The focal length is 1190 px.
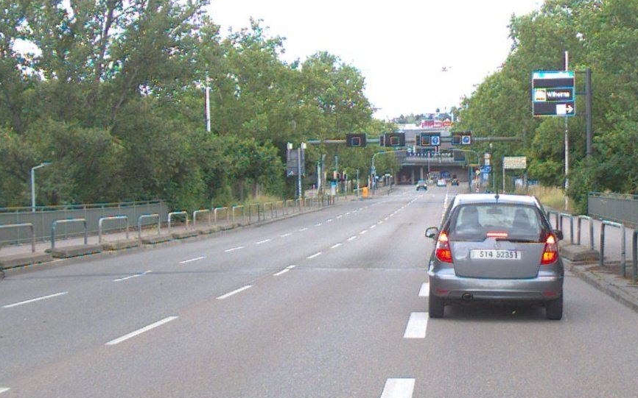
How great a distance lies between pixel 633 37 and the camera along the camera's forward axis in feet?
187

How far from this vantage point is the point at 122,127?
64.0 meters

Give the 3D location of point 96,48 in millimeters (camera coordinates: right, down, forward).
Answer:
(-9651, -6225, 52791)

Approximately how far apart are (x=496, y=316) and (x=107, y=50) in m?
45.3

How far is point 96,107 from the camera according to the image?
186 ft

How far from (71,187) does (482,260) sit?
144 feet

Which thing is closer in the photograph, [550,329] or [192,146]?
[550,329]

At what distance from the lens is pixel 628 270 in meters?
22.0

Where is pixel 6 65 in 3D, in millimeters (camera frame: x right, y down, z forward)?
(-14003, -5738, 54921)

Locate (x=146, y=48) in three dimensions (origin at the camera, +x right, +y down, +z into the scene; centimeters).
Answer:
(-808, -678, 5691)

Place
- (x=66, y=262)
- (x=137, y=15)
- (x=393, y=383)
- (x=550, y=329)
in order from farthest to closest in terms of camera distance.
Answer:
(x=137, y=15)
(x=66, y=262)
(x=550, y=329)
(x=393, y=383)

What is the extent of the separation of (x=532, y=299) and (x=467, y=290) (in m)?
0.80

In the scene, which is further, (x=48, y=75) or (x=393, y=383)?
(x=48, y=75)

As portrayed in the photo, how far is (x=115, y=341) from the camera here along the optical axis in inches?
507

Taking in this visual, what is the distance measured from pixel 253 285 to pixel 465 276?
743cm

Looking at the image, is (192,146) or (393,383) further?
(192,146)

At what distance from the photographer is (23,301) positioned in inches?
757

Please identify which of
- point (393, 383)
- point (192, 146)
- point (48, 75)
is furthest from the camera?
point (192, 146)

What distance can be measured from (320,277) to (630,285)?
21.5 ft

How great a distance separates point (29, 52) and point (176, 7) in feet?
37.2

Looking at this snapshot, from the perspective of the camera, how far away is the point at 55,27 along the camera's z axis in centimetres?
5319

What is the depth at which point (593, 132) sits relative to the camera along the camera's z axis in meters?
69.4

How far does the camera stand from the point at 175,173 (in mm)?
64422
